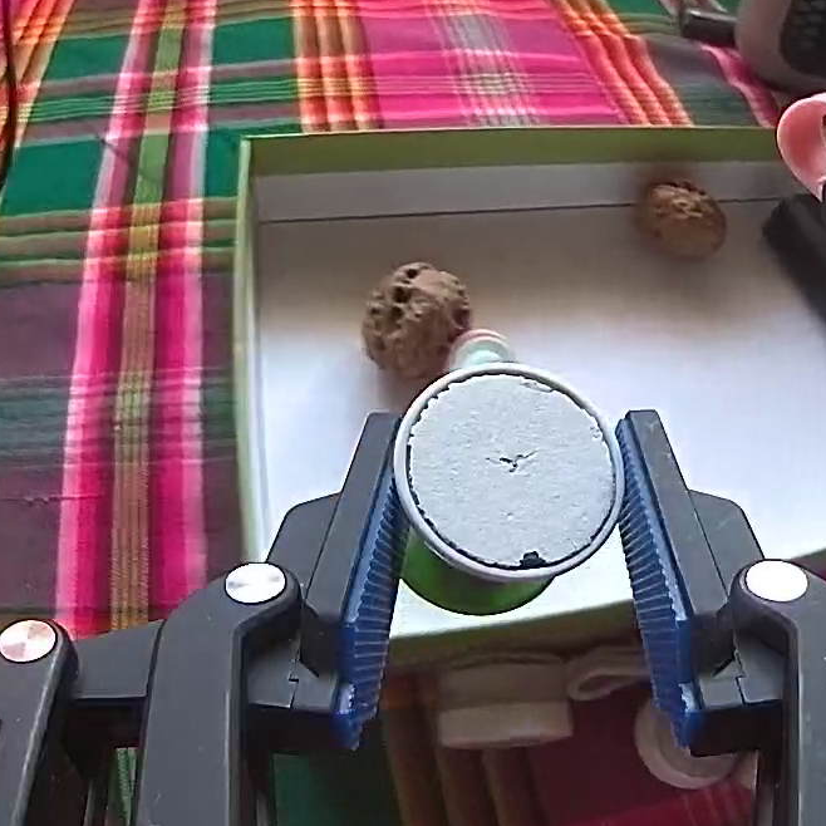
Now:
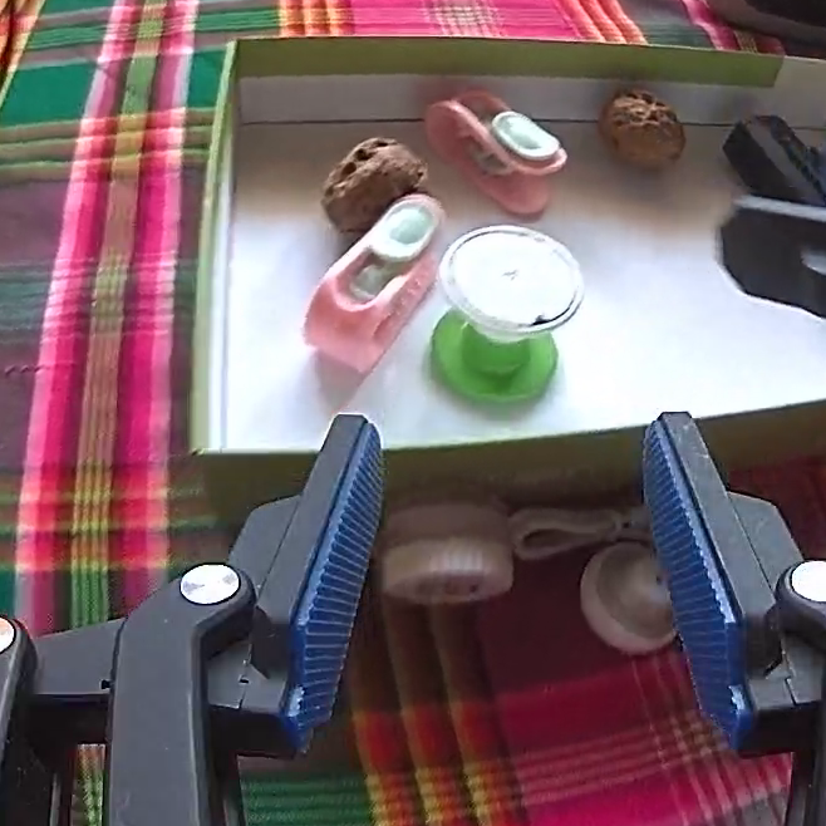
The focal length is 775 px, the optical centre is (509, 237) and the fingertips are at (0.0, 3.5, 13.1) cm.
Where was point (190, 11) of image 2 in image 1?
[202, 80]
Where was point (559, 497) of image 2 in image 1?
[612, 642]
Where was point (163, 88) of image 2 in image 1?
[178, 173]
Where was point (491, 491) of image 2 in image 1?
[547, 647]
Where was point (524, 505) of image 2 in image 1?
[578, 654]
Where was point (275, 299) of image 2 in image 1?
[309, 426]
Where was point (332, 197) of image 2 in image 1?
[377, 339]
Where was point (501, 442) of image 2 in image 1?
[555, 614]
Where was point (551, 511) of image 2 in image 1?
[605, 655]
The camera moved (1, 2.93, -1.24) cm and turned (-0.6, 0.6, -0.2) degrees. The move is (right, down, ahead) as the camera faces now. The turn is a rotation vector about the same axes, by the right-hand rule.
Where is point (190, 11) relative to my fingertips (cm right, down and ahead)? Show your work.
Same point in image 1: (202, 80)
Lens distortion: too large to triangulate
Depth by eye: about 29.8 cm
Right of the camera: about -13.5 cm
Down from the camera: about -9.6 cm
Offset = (right, down, depth) - fingertips = (-13.5, -9.6, 29.8) - (0.0, 3.5, 13.1) = (-13.5, -13.1, 16.7) cm
Between the fingers? no
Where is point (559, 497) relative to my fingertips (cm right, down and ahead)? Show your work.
Same point in image 1: (612, 642)
Lens distortion: too large to triangulate
Depth by eye: about 17.2 cm
Right of the camera: about 1.2 cm
Down from the camera: about 6.0 cm
Offset = (right, down, depth) - fingertips = (1.2, 6.0, 17.2) - (0.0, 3.5, 13.1) = (1.2, 2.5, 4.1) cm
Between the fingers? no
